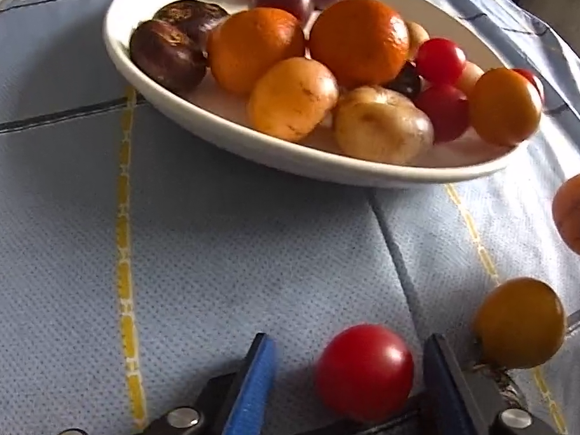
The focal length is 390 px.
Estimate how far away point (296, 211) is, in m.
0.160
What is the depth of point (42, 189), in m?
0.127
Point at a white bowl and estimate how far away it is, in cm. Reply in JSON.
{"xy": [202, 119], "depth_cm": 12.2}
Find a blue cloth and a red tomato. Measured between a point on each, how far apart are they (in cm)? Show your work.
Blue cloth: pixel (35, 311), depth: about 10.4 cm
Red tomato: pixel (364, 381), depth: about 10.6 cm
Difference across the image: about 11.5 cm
Depth difference = 10.6 - 10.4 = 0.2 cm
Total distance = sqrt(difference across the image^2 + depth difference^2) = sqrt(11.5^2 + 0.2^2) = 11.5 cm
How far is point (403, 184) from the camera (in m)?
0.144
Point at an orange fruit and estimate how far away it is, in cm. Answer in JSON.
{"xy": [519, 322], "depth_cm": 13.3}
